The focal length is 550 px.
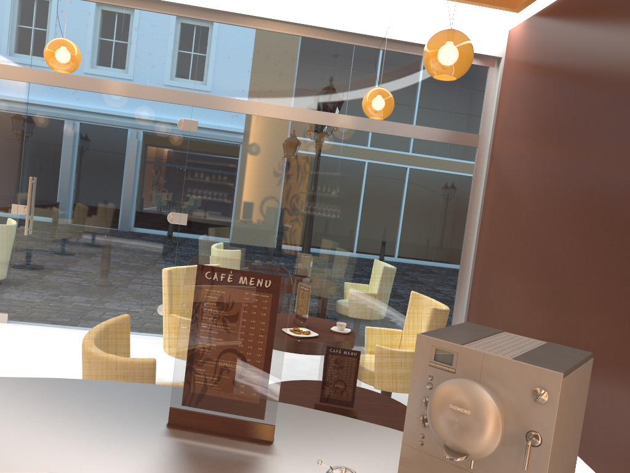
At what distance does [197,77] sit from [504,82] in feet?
10.9

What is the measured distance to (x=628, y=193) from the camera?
3690 millimetres

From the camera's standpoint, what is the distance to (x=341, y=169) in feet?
19.7

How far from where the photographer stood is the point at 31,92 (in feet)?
18.3

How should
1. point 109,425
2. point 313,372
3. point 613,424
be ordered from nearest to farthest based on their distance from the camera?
point 109,425 < point 613,424 < point 313,372

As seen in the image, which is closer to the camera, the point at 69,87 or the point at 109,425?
the point at 109,425

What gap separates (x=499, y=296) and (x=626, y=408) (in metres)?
2.14

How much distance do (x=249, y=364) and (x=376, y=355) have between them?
286cm

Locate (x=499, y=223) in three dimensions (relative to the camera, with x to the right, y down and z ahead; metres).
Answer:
(1.92, -0.13, 5.70)

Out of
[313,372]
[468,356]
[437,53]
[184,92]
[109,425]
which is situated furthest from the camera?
[184,92]

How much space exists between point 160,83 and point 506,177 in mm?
3738

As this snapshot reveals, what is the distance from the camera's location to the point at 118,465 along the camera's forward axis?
1.09 m

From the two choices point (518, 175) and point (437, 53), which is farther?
point (518, 175)

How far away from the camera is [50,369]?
15.0 feet

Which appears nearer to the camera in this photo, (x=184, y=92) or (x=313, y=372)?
(x=313, y=372)

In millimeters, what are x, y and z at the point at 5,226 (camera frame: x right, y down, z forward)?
(-3203, -105, 5641)

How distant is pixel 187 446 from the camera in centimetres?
120

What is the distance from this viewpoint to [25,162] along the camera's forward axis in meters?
5.62

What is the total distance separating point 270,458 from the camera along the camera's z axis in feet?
3.93

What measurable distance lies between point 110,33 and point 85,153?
1252mm

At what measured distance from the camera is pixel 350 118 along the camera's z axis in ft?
19.6

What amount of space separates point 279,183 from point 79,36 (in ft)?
8.27

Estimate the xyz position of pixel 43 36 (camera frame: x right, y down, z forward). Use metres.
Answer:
(-2.76, -2.03, 5.54)
